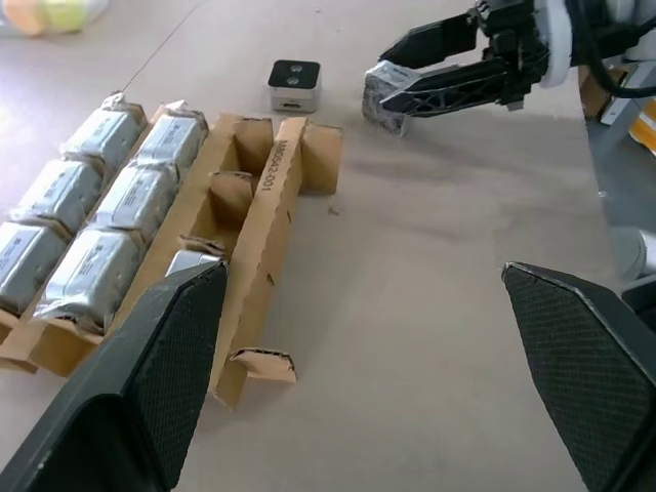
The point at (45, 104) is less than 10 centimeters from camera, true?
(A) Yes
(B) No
(B)
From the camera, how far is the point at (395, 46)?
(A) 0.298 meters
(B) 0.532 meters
(A)
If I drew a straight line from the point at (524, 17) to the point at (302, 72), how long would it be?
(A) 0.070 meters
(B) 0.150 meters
(B)
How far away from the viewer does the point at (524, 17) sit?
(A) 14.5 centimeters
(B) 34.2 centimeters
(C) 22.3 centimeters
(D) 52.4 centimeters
(C)
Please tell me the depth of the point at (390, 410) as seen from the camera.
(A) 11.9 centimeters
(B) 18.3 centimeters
(B)
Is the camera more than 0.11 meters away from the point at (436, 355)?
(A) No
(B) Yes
(B)
